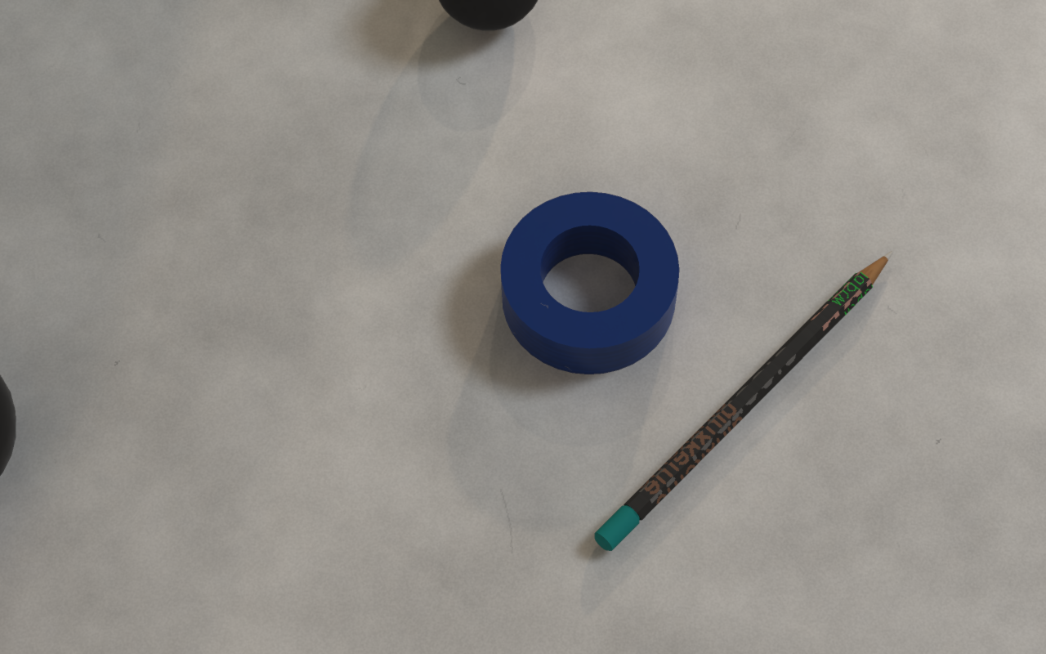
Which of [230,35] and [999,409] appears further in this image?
[230,35]

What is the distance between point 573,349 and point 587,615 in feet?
0.273

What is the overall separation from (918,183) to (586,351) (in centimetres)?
13.6

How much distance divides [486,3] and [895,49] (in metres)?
0.147

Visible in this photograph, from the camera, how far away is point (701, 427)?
55.1 cm

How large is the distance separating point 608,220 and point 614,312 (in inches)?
1.34

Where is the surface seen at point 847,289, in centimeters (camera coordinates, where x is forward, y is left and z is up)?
(56.9, -10.6, 1.2)

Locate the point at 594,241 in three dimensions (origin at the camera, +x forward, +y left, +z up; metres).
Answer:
(0.577, -0.024, 0.028)

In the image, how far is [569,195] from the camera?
0.573 meters

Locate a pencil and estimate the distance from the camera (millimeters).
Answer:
(737,406), 550 millimeters

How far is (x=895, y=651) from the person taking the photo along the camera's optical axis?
1.709ft

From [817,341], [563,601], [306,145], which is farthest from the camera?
[306,145]

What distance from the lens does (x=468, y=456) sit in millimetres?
552

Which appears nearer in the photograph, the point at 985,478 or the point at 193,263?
the point at 985,478

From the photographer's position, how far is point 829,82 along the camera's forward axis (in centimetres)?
61.5

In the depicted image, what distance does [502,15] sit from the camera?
60.4 centimetres

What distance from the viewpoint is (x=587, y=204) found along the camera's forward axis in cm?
57.1

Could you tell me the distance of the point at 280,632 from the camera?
526 millimetres
